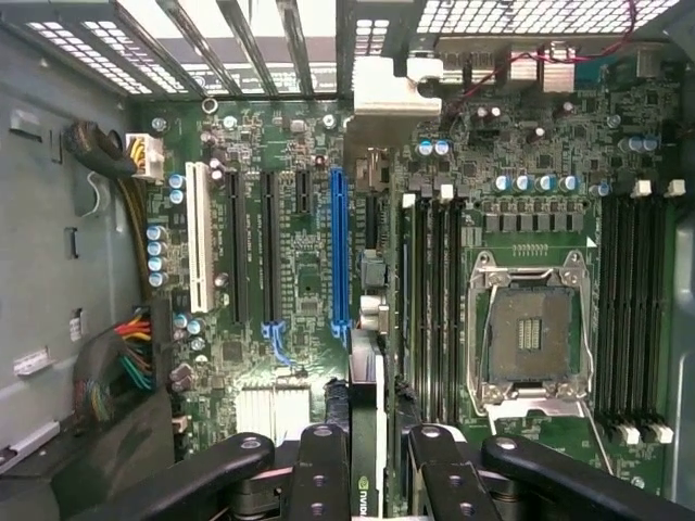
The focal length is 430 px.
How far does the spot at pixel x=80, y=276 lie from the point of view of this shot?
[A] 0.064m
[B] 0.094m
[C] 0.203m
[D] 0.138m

[C] 0.203m

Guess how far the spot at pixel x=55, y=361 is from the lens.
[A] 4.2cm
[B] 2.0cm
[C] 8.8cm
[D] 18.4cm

[D] 18.4cm

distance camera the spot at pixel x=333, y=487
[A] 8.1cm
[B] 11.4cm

[A] 8.1cm

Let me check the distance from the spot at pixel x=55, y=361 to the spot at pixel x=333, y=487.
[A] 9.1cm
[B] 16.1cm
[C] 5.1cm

[B] 16.1cm

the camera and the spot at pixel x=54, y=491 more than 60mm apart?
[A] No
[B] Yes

[B] Yes

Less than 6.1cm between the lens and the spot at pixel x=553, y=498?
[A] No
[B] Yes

[A] No

